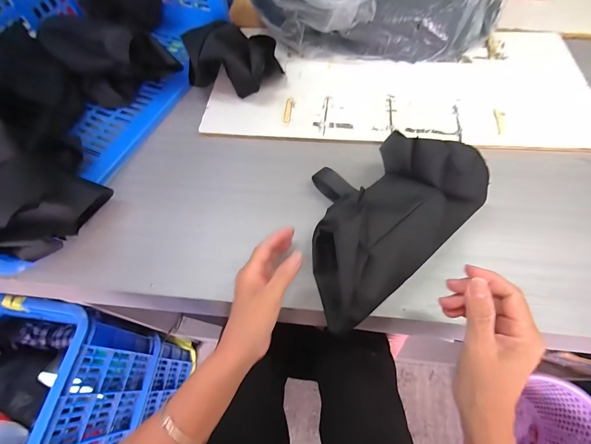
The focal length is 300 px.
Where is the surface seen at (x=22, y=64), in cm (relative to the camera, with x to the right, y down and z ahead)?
(-44.6, -25.7, 49.1)

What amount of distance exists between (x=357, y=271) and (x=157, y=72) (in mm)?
538

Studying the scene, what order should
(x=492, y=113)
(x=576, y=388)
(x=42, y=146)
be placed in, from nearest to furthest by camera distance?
(x=42, y=146) < (x=492, y=113) < (x=576, y=388)

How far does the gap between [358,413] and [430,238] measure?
0.291 m

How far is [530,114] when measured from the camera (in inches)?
20.49

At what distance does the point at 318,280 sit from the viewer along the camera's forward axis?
15.74 inches

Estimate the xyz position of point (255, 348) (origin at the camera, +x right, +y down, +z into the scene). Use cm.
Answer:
(-4.1, 13.1, 31.2)

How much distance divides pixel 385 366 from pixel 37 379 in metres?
0.711

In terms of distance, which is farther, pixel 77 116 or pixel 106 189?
pixel 77 116

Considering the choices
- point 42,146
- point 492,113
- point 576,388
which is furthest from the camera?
point 576,388

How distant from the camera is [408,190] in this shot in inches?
15.49

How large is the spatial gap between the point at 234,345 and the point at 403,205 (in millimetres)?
257

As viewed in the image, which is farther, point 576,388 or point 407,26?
point 576,388

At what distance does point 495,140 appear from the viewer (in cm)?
50.4

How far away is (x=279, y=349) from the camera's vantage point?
52.9 cm

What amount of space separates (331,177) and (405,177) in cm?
10.5

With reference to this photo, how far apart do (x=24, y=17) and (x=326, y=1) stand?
55.8 cm

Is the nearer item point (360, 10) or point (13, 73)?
point (13, 73)

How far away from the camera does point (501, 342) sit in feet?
0.889

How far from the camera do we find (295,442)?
0.911 meters

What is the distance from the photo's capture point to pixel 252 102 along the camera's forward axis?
1.822ft

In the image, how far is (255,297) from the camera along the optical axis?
32.0 centimetres

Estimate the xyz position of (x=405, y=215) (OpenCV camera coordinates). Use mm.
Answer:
(136, -8, 374)
